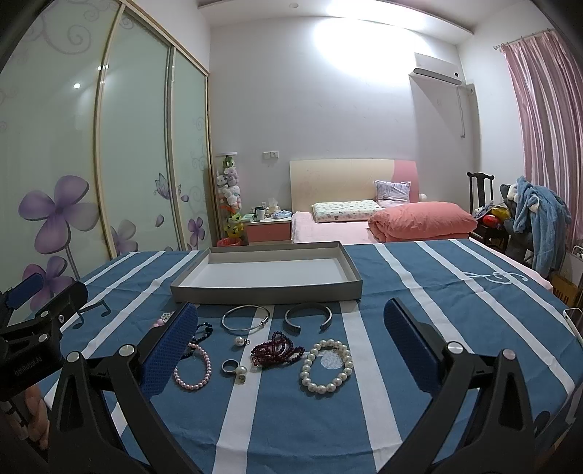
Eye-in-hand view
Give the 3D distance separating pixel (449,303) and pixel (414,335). approx. 0.31m
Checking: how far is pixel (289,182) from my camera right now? approx. 2.42m
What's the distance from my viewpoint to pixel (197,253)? approx. 0.61m
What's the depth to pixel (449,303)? approx. 0.29m
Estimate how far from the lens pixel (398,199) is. approx. 2.21m
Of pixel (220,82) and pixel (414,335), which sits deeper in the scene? pixel (220,82)
